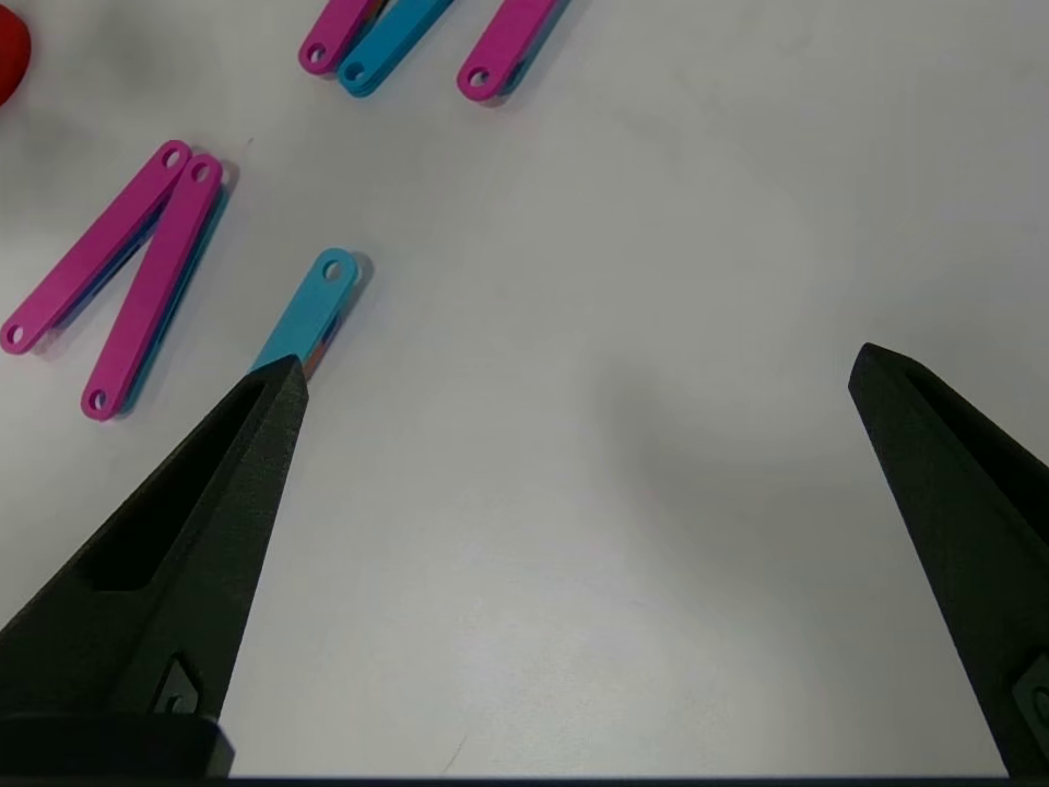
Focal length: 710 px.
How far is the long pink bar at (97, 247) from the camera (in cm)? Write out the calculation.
Real size ≈ 13.0 cm
Edge pixels: (6, 351), (188, 145)
Size in pixels = √((188 - 6)² + (351 - 145)²) = 275 px
Depth = focal length · real size / size in pixels = 710 · 13.0 / 275 = 33.6 cm
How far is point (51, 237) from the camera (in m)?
0.35
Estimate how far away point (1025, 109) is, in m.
0.25
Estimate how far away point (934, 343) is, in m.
0.24
